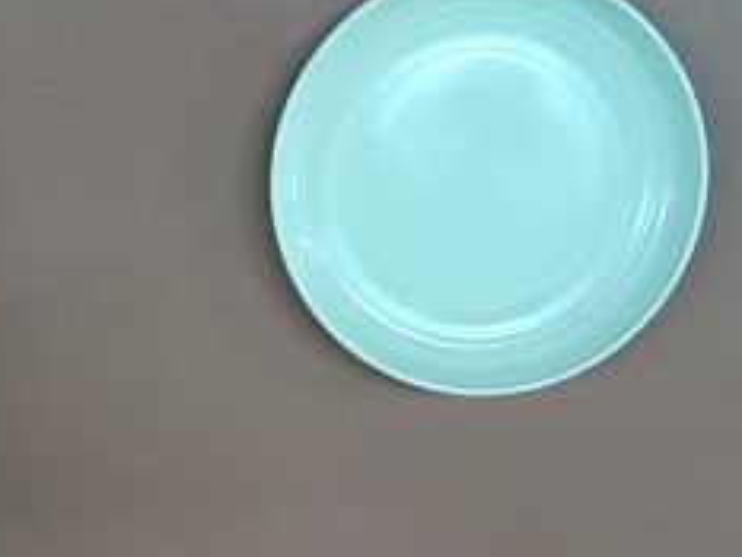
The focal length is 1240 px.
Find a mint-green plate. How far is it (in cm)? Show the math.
Position in the image: (488, 148)
Edges: (279, 230), (702, 124)
Apparent size = √((702 - 279)² + (230 - 124)²) = 436 px
Physical size ≈ 19.8 cm
Distance = focal length × physical size / apparent size = 1240 × 19.8 / 436 = 56.3 cm
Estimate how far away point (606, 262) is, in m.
0.579
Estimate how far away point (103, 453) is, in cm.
61.3
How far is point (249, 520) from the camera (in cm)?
61.8
